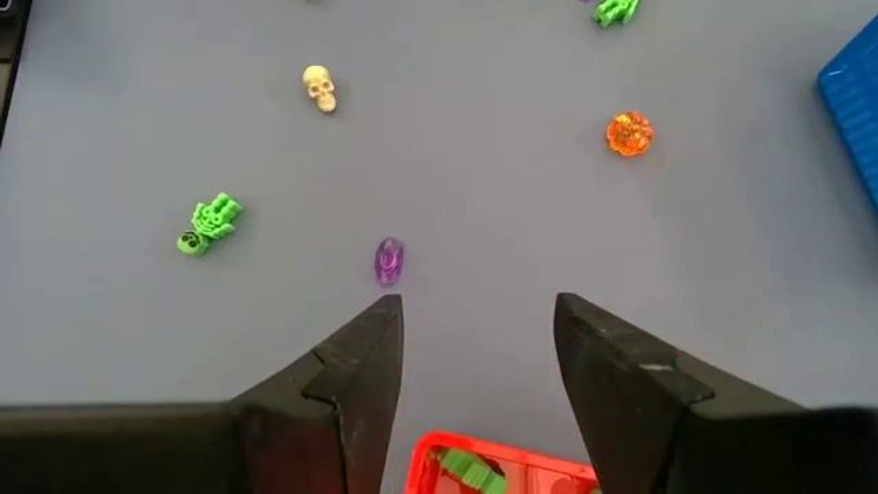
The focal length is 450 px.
- Which direction, right or left, would a robot push the tiny purple trinket to get it to the green skeleton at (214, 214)?
= left
- In this view, is the skull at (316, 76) located to the right of the fingertips?
= No
- As seen in the frame, should the tiny purple trinket be carried up or down to reach the skull?
= up
- Answer up or down. In the frame, which way is the skull from the green skeleton?
= up
